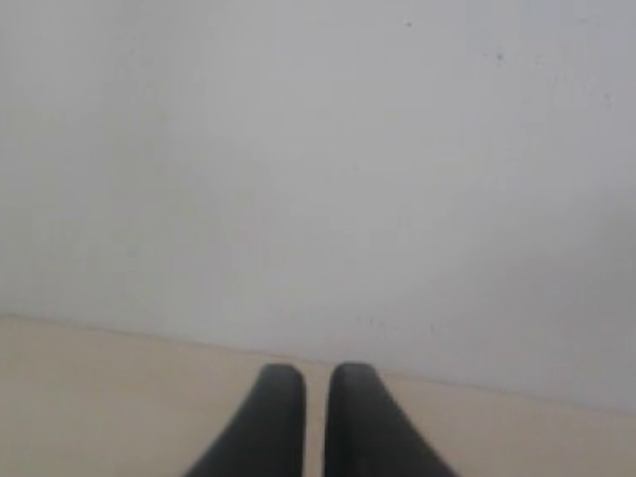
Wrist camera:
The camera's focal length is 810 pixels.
<question>Point (339, 313) is how far from the camera?
a: 69.8 centimeters b: 44.1 centimeters</question>
<answer>a</answer>
<question>Estimate the camera's range to point (107, 215).
a: 66.9 centimeters b: 119.4 centimeters</question>
<answer>a</answer>
<question>Find the distance between point (66, 452) and the camera.
a: 111.4 centimeters b: 11.8 centimeters c: 52.7 centimeters d: 25.0 centimeters</question>
<answer>c</answer>
<question>Depth estimate for point (344, 432), please.
a: 2.6 centimeters b: 5.0 centimeters c: 9.5 centimeters</question>
<answer>c</answer>
